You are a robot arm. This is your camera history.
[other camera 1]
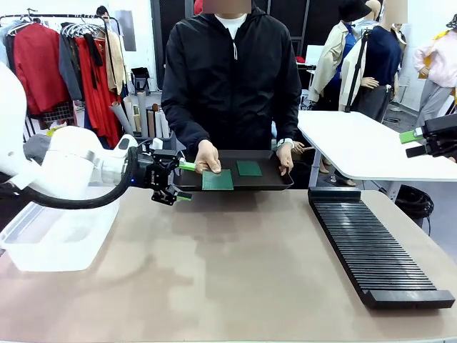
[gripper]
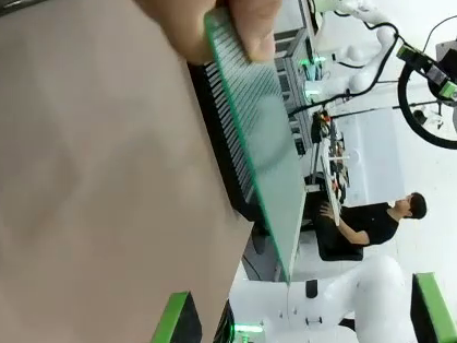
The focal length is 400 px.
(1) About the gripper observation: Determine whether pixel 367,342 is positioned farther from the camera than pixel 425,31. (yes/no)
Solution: no
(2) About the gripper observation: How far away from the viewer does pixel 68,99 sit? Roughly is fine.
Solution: approx. 31 centimetres
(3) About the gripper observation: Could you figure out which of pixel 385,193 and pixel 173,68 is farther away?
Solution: pixel 385,193
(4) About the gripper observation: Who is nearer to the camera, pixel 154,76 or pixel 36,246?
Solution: pixel 36,246
